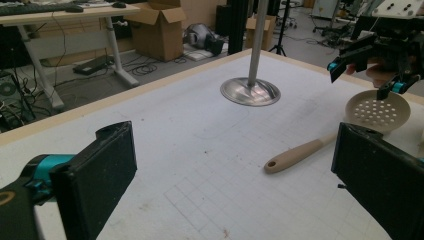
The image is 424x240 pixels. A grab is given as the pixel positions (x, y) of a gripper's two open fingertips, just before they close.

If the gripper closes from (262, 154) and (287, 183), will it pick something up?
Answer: No

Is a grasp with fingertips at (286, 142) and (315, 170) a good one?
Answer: Yes

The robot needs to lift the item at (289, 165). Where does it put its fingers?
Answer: [[279, 148], [309, 167]]

